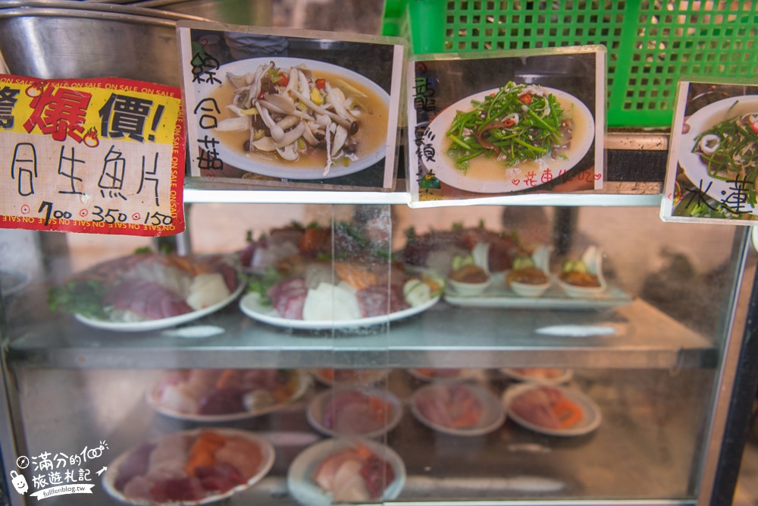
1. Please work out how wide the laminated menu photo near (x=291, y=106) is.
261 millimeters
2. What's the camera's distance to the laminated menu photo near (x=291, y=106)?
599 millimeters
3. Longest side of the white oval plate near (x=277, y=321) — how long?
355 millimeters
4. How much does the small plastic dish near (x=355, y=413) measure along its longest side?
177 millimeters
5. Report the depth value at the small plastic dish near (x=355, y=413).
890 millimeters
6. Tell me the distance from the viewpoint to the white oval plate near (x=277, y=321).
898 millimeters
